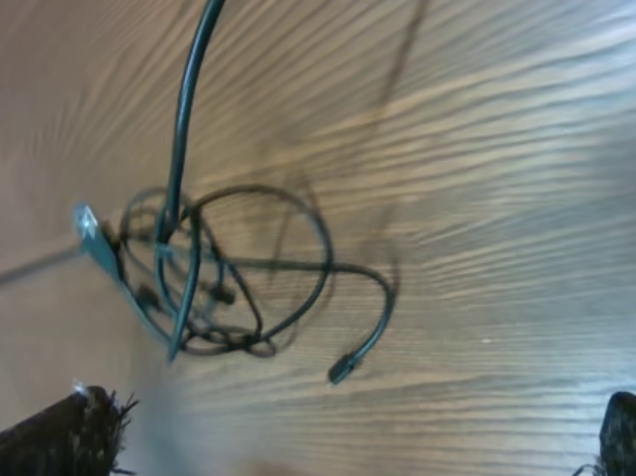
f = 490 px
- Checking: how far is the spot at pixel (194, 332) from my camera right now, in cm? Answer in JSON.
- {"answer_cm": 47.7}
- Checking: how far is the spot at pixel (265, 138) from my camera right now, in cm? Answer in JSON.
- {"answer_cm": 33.7}
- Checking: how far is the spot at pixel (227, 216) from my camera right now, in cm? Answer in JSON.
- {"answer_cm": 38.9}
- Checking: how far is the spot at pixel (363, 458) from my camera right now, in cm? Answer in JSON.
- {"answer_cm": 36.9}
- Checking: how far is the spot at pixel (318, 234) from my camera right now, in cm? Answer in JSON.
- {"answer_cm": 33.0}
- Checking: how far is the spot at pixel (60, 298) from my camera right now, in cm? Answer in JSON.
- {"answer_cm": 67.9}
